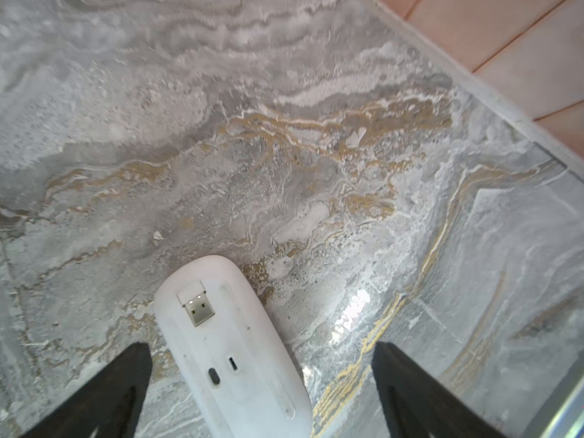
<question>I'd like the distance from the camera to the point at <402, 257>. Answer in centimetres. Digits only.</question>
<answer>16.7</answer>
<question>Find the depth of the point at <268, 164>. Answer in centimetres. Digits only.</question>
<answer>16.3</answer>
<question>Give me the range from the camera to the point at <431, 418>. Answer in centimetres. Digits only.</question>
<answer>7.0</answer>
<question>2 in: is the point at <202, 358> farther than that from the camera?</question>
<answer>Yes.</answer>
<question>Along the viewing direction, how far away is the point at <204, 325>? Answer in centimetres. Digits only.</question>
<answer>13.0</answer>
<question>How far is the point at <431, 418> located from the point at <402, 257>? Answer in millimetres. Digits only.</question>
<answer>106</answer>
